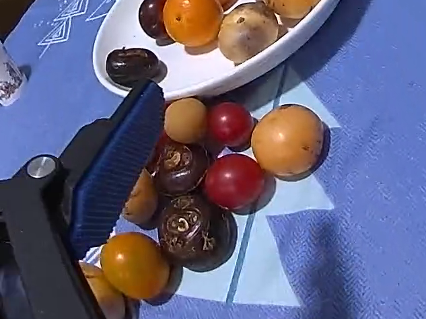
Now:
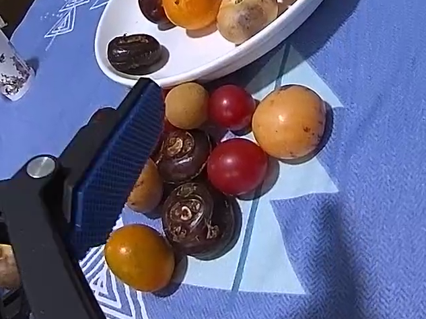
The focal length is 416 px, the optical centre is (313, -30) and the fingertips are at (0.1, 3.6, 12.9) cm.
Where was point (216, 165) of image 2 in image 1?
[214, 179]
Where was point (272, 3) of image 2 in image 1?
[273, 24]
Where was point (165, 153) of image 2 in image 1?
[163, 165]
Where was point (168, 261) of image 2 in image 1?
[163, 271]
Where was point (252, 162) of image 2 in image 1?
[249, 177]
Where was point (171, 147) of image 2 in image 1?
[169, 160]
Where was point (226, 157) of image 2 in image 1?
[224, 172]
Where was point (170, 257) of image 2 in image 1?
[165, 267]
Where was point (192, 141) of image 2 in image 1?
[190, 155]
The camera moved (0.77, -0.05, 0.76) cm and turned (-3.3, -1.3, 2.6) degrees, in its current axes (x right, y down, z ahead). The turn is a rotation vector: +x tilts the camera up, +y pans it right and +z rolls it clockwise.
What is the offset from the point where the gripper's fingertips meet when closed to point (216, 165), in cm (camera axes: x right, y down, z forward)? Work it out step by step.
In image 1: (214, 179)
Lens distortion: noticeable, but triangulation still works here
Without the rotation = (214, 179) rotated by (3.3, 1.3, -2.6) degrees = (235, 153)
Parallax in x = 235 - 216 = 19 px
Pixels from centre = 235 - 313 = -78 px
Depth = (focal length · move right - pixels from centre · move ahead) / parallax = (416 · 0.77 - (-78) · 0.76) / 19 = (320.32 - (-59.28)) / 19 = 379.6 / 19 = 20.0 cm
Right of the camera ≈ -5.2 cm
Down from the camera ≈ 10.4 cm
From the fingertips = (right, down, depth) - fingertips = (-5.2, 10.4, 20.0) - (0.1, 3.6, 12.9) = (-5.3, 6.8, 7.1) cm
Would the fingertips close on that exact spot? no
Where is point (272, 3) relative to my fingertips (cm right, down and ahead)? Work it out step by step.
In image 1: (273, 24)
Lens distortion: small
Without the rotation = (273, 24) rotated by (3.3, 1.3, -2.6) degrees = (285, 1)
Parallax in x = 285 - 272 = 13 px
Pixels from centre = 285 - 313 = -28 px
Depth = (focal length · move right - pixels from centre · move ahead) / parallax = (416 · 0.77 - (-28) · 0.76) / 13 = (320.32 - (-21.28)) / 13 = 341.6 / 13 = 26.3 cm
Right of the camera = (x - centre x) · depth / focal length = (272 - 313) · 26.3 / 416 = -2.6 cm
Down from the camera = (y - centre y) · depth / focal length = (3 - (-30)) · 26.3 / 416 = 2.1 cm
From the fingertips = (right, down, depth) - fingertips = (-2.6, 2.1, 26.3) - (0.1, 3.6, 12.9) = (-2.7, -1.5, 13.4) cm
Would the fingertips close on that exact spot? no
